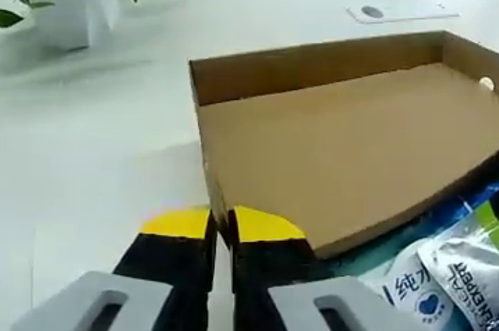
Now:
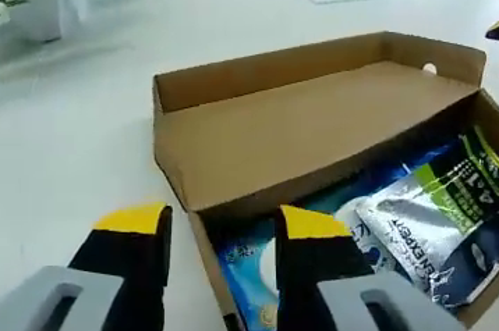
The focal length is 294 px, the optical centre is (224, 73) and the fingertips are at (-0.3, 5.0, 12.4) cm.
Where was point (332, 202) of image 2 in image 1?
[393, 245]
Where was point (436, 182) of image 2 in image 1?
[496, 221]
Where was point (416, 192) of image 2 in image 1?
[477, 233]
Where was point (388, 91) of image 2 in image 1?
[446, 103]
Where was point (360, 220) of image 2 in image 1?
[421, 265]
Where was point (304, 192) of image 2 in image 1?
[367, 236]
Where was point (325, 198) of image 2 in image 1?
[386, 241]
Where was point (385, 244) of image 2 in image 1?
[446, 290]
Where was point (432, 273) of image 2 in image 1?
[490, 320]
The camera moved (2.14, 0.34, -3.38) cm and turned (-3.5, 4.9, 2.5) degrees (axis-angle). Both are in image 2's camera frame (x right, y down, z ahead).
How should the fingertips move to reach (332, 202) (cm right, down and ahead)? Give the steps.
In image 1: (393, 245)
Lens distortion: too large to triangulate
Estimated depth ≈ 19.7 cm
Right of the camera ≈ 8.2 cm
Down from the camera ≈ 9.8 cm
Offset = (right, down, depth) - fingertips = (8.2, 9.8, 19.7) - (-0.3, 5.0, 12.4) = (8.5, 4.8, 7.3) cm
Between the fingers? no
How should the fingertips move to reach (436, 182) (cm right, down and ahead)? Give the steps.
In image 1: (496, 221)
Lens distortion: too large to triangulate
Estimated depth ≈ 18.1 cm
Right of the camera ≈ 17.3 cm
Down from the camera ≈ 8.9 cm
Offset = (right, down, depth) - fingertips = (17.3, 8.9, 18.1) - (-0.3, 5.0, 12.4) = (17.6, 3.9, 5.7) cm
Between the fingers? no
